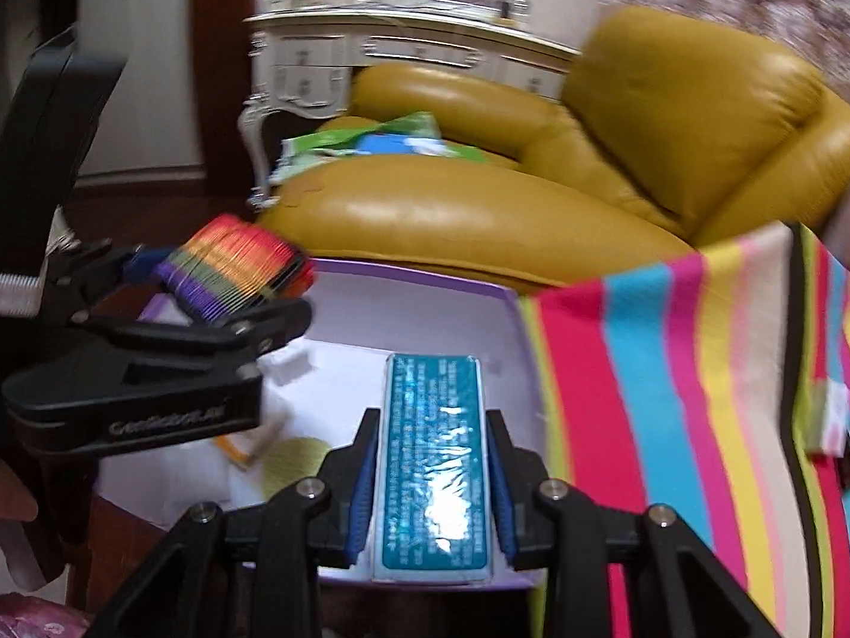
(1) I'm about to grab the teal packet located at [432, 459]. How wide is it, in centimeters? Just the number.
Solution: 3.0
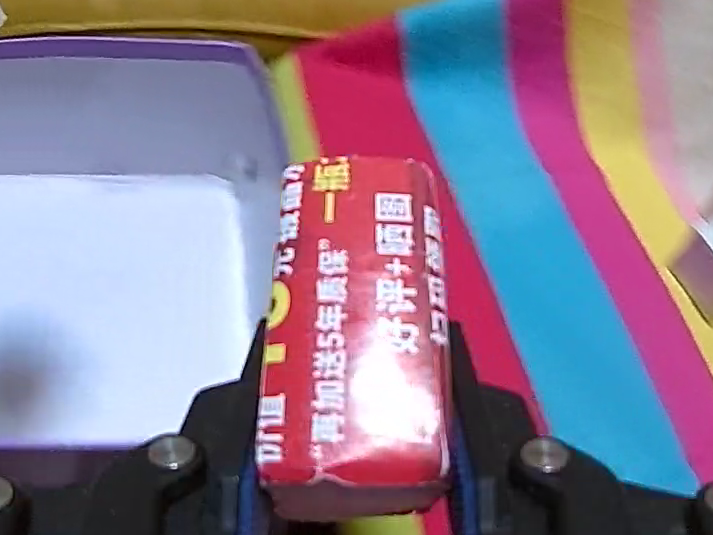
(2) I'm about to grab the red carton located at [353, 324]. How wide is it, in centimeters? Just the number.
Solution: 2.8
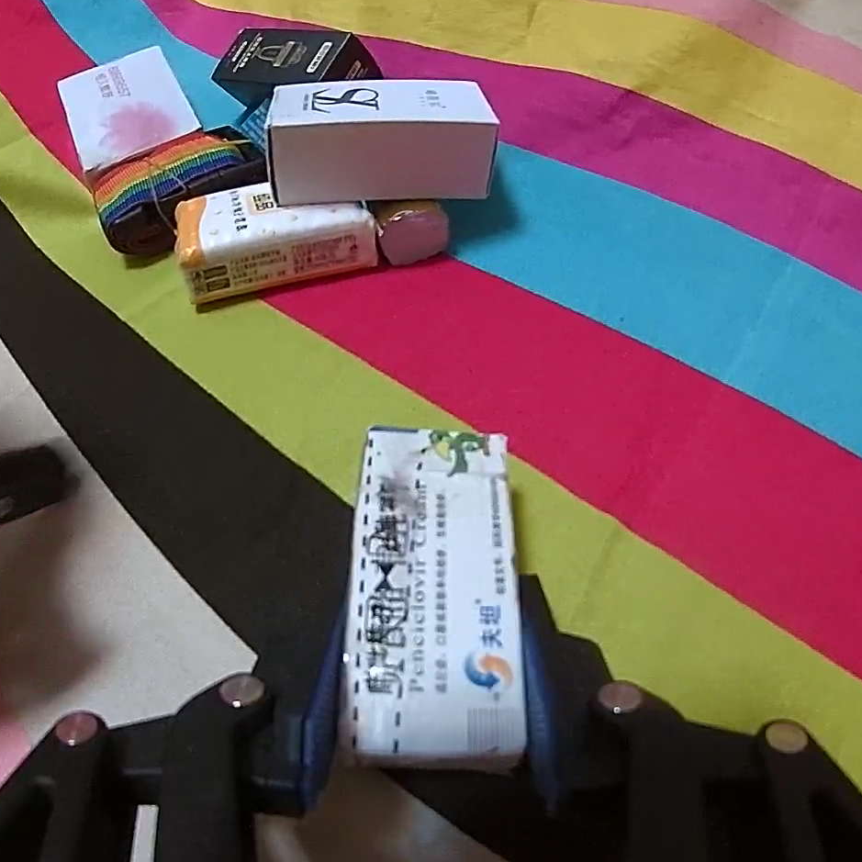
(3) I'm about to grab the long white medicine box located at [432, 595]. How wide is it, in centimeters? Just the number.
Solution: 3.1
